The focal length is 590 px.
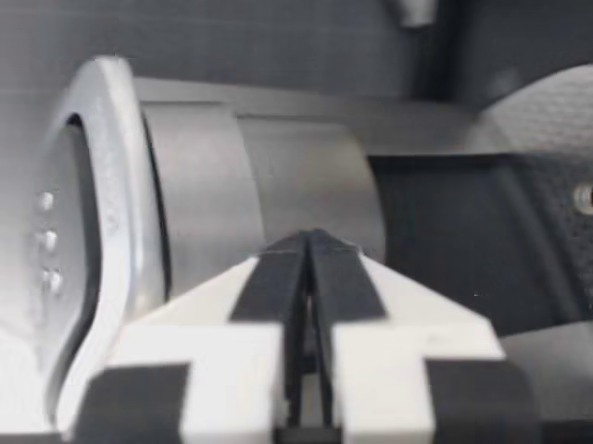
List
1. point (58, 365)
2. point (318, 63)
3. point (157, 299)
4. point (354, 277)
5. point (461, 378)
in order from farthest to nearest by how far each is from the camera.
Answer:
1. point (318, 63)
2. point (58, 365)
3. point (157, 299)
4. point (354, 277)
5. point (461, 378)

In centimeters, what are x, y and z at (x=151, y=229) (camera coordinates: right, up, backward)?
(-4.5, -0.3, -16.3)

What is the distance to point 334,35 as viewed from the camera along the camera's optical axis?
45.6 centimetres

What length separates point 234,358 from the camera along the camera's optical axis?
6.1cm

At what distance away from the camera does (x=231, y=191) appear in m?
0.19

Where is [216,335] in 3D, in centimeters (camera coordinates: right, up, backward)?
(-1.1, -1.3, -6.5)

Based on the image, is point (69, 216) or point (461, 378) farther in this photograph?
point (69, 216)

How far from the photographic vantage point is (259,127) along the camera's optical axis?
21.2cm

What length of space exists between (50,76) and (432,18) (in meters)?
0.27

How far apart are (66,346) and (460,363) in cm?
16.7

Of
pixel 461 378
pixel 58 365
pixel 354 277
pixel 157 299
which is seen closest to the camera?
pixel 461 378

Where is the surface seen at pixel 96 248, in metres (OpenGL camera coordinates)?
(-0.066, -0.009, -0.178)

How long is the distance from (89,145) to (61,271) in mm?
45

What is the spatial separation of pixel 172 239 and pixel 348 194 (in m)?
0.07

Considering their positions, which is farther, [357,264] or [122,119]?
[122,119]

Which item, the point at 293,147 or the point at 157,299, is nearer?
the point at 157,299

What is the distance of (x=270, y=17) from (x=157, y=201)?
29.7cm

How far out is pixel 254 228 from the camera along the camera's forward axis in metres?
0.19

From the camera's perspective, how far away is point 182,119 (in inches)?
7.74

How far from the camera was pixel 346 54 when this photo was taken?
46.7 centimetres

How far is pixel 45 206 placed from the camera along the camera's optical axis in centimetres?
22.0

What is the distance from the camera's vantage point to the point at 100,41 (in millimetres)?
389

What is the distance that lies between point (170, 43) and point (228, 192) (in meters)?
0.26
